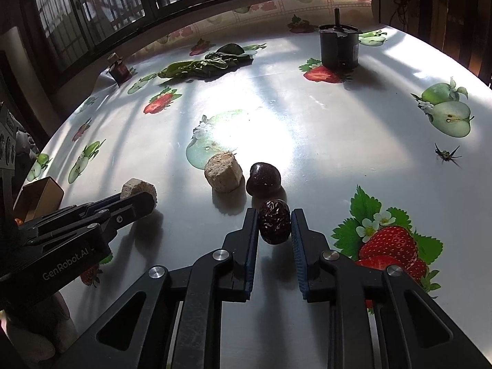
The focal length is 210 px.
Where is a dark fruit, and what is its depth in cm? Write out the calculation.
Pixel: (274, 214)
Edge pixels: (273, 199), (276, 244)
Span in the image = sqrt((276 - 273)**2 + (244 - 199)**2) = 45 px
True span ~ 2.7 cm
Distance from the camera = focal length * true span / span in the image = 210 * 2.7 / 45 = 12.6 cm
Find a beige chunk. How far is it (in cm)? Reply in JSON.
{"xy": [222, 169], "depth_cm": 15.4}
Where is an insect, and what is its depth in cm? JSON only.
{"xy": [446, 156], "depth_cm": 14.4}
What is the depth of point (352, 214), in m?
0.134
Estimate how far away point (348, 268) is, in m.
0.067
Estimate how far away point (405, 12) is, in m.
0.848
